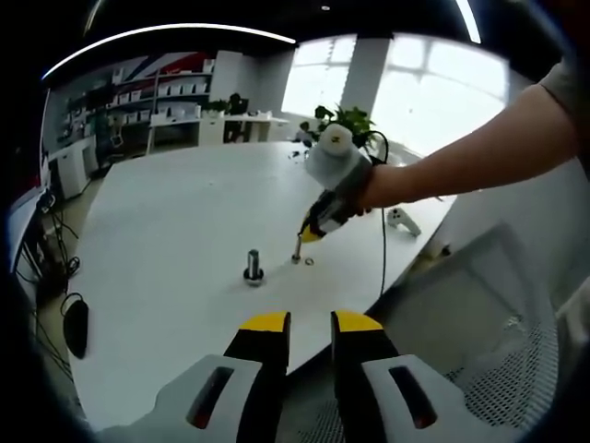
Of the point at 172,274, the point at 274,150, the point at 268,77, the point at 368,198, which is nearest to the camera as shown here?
the point at 368,198

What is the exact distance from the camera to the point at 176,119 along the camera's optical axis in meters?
2.159

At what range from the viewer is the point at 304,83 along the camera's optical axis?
3.320m

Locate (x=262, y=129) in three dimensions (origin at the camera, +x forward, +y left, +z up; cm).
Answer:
(323.8, 84.7, 177.2)

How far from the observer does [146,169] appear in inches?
24.54

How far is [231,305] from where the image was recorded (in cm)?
28.2

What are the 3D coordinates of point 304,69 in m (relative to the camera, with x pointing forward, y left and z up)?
(3.185, 0.074, 3.309)

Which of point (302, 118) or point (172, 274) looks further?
point (302, 118)

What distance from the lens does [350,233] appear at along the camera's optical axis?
0.526m

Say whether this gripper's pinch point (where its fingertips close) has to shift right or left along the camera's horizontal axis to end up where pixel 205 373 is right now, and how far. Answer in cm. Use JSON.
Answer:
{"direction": "left", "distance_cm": 3.4}

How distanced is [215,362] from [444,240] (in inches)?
105.56

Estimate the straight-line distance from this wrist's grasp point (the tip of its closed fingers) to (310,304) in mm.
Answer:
211

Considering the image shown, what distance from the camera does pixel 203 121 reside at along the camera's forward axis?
233.1cm

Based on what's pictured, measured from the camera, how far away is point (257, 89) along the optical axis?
14.194 ft

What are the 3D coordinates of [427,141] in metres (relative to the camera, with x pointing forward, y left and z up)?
(2.081, -1.586, 1.119)

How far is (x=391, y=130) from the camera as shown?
2392 millimetres

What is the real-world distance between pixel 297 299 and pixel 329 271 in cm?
10.0

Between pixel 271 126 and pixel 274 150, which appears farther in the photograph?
pixel 271 126

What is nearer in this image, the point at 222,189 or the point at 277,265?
the point at 277,265

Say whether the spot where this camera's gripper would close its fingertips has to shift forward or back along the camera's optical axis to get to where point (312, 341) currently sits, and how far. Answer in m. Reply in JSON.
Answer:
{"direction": "forward", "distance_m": 0.134}

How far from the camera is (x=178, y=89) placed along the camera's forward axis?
10.474ft

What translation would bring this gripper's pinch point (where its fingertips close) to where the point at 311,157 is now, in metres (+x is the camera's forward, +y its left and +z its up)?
(0.110, -0.006, 0.136)

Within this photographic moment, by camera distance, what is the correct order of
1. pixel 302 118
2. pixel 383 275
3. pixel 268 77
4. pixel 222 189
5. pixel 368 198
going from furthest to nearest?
pixel 268 77 → pixel 302 118 → pixel 222 189 → pixel 383 275 → pixel 368 198

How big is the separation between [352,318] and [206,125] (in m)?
3.203

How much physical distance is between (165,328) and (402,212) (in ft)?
2.267

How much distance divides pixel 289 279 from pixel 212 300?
0.146 metres

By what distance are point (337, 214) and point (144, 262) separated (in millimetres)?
384
